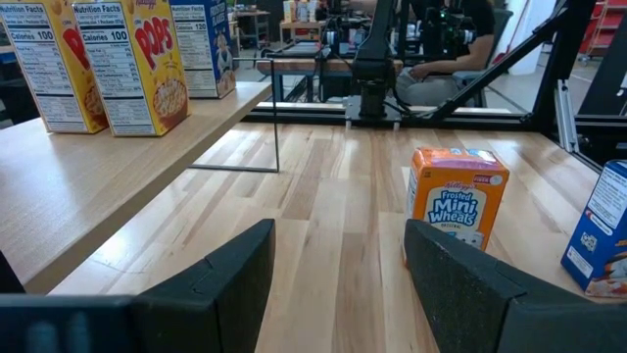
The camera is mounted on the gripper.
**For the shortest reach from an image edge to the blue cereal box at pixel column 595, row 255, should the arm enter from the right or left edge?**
right

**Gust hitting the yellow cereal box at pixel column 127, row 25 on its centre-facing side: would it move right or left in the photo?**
left

